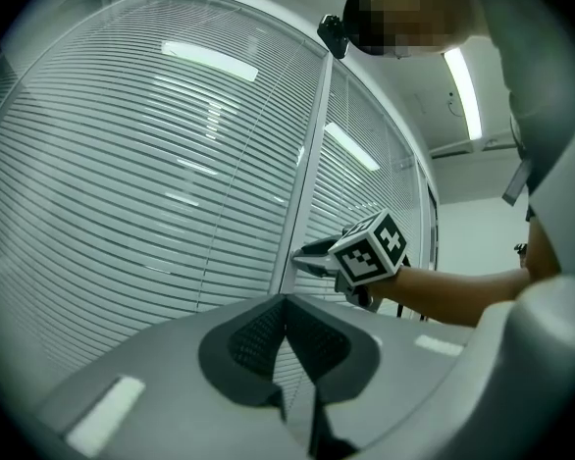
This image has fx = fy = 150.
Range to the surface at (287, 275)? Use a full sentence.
The camera is separated from the surface at (287, 275) by 33.1 centimetres.
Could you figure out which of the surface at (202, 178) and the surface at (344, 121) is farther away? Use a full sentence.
Measured from the camera, the farther of the surface at (202, 178) and the surface at (344, 121) is the surface at (344, 121).
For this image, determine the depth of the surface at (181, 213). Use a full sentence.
The surface at (181, 213) is at a depth of 24.5 centimetres.
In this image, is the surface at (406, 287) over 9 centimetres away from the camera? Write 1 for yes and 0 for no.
1
